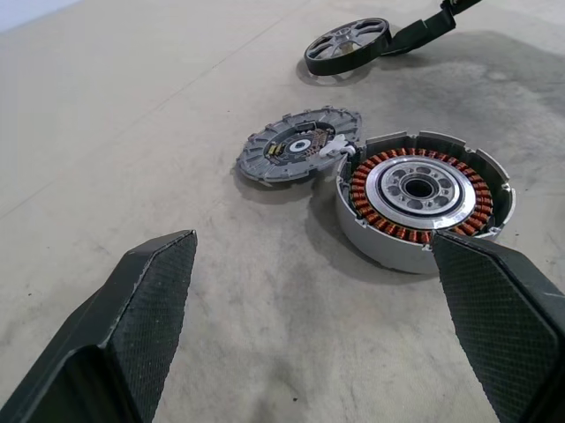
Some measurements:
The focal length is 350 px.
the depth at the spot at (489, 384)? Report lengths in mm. About 74 mm.
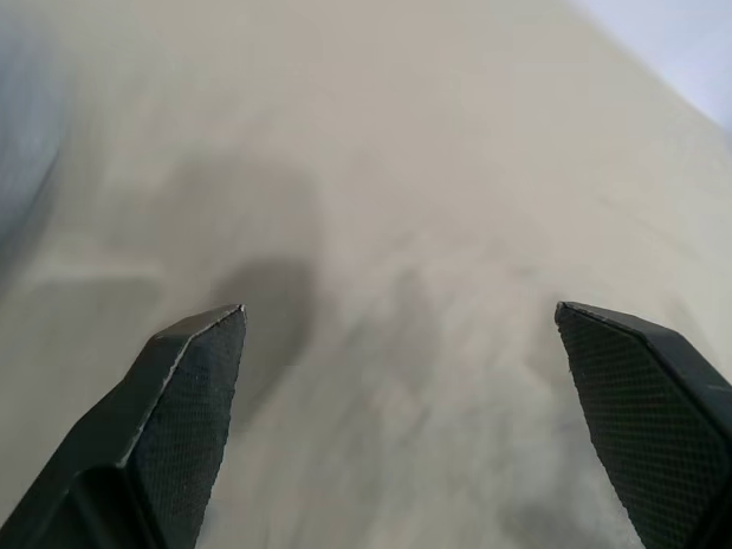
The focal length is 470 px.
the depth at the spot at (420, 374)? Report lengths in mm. About 167 mm.
